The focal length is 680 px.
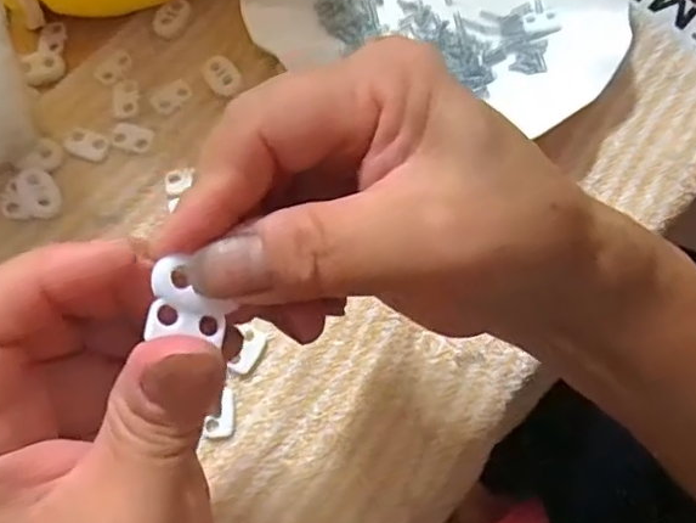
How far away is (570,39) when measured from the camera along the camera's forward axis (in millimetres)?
321

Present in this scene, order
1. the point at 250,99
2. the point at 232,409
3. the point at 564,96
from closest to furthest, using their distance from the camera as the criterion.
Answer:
1. the point at 250,99
2. the point at 232,409
3. the point at 564,96

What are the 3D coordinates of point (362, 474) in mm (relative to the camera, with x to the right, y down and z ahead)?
(6, 81, 267)

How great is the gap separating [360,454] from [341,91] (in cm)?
15.9

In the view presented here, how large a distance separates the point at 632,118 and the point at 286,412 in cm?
21.6

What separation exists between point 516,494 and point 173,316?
35.0cm

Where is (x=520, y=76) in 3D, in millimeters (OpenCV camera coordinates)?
(83, -89, 318)

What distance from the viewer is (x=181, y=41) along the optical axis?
1.052 ft

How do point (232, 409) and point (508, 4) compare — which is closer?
point (232, 409)

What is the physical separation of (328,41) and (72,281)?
0.664 ft

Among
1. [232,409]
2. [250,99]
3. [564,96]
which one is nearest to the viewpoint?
[250,99]

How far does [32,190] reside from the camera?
284 mm

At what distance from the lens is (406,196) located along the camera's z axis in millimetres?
151

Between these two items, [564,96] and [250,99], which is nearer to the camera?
[250,99]

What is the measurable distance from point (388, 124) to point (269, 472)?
0.160 meters

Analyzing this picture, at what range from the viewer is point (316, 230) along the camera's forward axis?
0.154 metres

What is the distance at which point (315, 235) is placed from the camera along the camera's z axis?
0.154m

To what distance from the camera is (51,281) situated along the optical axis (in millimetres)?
152

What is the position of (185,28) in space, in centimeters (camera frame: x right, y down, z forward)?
(-7.9, -11.4, 32.3)

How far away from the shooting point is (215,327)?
16.6cm

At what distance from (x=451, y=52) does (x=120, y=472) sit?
0.247 m

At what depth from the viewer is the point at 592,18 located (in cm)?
32.3

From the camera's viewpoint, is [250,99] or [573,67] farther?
[573,67]
